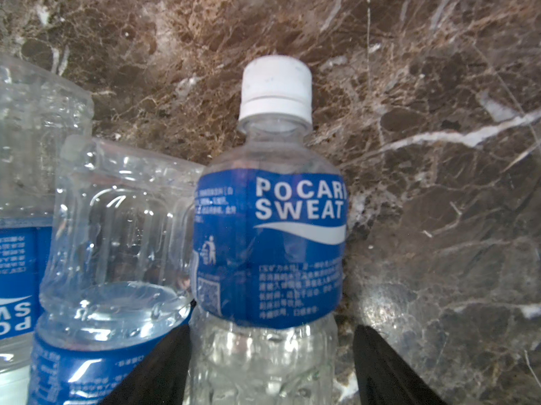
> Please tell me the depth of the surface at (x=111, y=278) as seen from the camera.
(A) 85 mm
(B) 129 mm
A
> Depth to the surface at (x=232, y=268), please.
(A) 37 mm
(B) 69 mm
B
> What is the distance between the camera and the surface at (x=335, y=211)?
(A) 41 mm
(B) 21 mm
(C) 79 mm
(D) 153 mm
C
